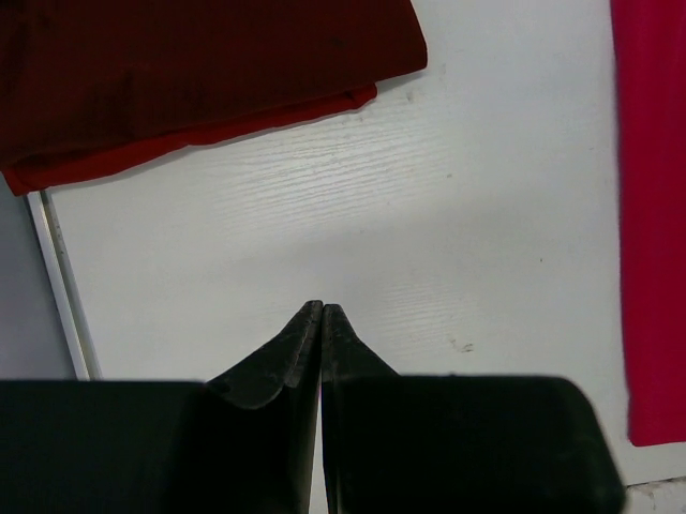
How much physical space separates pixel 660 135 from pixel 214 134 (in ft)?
1.02

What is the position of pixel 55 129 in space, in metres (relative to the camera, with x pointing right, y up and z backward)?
(-0.166, 0.079, -0.242)

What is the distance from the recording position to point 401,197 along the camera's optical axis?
1.009 ft

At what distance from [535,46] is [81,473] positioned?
348mm

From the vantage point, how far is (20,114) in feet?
0.78

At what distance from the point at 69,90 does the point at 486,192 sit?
0.900 ft

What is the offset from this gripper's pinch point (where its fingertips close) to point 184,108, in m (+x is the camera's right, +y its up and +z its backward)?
(-0.088, 0.111, -0.103)

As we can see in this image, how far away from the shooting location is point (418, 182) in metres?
0.31

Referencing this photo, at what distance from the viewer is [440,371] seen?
1.063 ft

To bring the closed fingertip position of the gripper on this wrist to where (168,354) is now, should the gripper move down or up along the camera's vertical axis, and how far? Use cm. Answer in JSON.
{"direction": "down", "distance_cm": 5.5}

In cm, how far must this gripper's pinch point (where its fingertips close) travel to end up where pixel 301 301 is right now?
17.2

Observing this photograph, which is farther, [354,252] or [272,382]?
[354,252]

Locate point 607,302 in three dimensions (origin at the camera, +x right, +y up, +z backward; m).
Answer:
(0.202, -0.029, -0.313)

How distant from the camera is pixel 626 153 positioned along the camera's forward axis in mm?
294

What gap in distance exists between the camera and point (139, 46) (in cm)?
23.7

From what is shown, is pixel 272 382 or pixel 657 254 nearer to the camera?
pixel 272 382

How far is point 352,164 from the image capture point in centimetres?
30.5

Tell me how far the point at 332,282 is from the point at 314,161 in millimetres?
90

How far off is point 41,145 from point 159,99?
7.6cm

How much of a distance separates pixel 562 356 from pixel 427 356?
104 mm

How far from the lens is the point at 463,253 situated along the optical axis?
0.31m

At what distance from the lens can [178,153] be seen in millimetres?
307

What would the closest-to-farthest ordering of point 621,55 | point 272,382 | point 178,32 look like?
1. point 272,382
2. point 178,32
3. point 621,55

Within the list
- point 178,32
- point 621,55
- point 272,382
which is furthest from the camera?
point 621,55

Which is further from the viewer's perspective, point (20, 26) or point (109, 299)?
point (109, 299)

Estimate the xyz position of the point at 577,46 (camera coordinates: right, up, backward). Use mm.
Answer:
(167, 152, -290)

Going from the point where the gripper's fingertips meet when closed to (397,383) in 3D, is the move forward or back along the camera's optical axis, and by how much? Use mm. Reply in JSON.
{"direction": "back", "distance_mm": 115}
